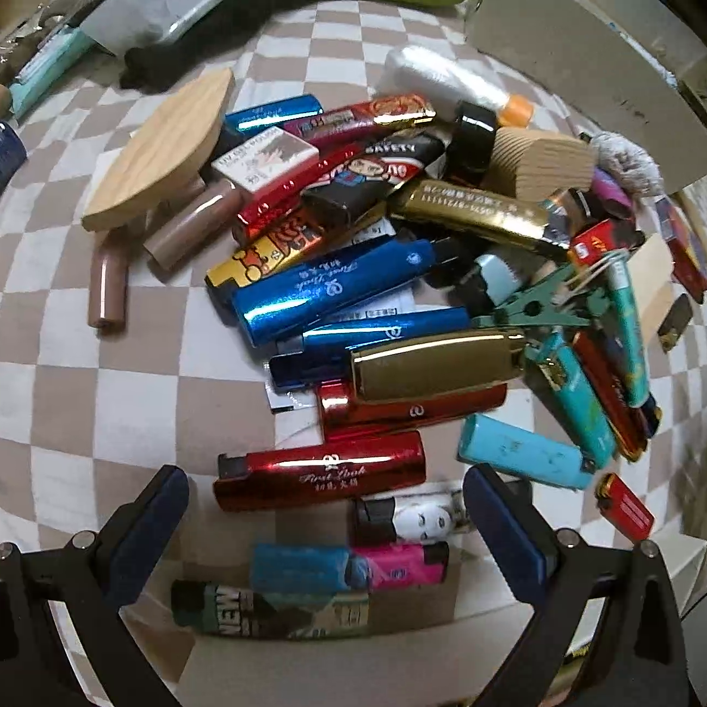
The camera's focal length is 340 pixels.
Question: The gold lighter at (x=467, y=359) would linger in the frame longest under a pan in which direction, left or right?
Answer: right

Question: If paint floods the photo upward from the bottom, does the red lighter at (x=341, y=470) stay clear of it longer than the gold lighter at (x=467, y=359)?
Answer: no

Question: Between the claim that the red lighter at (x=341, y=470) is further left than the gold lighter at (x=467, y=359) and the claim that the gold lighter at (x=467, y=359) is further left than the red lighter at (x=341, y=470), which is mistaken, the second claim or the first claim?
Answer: the second claim

